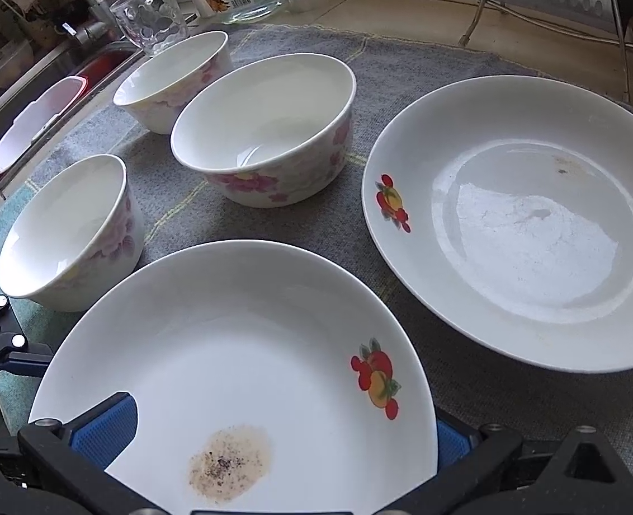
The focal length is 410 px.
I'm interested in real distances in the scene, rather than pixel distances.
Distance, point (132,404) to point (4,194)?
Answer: Approx. 45.7 centimeters.
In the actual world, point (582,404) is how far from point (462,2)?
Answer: Approx. 40.6 centimeters.
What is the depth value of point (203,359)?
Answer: Approx. 16.5 centimeters.
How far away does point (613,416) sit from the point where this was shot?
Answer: Approx. 13.3 centimeters.
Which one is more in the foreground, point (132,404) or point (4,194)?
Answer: Point (132,404).
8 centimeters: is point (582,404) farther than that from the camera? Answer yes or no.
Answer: Yes.
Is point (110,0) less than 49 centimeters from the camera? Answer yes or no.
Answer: No.
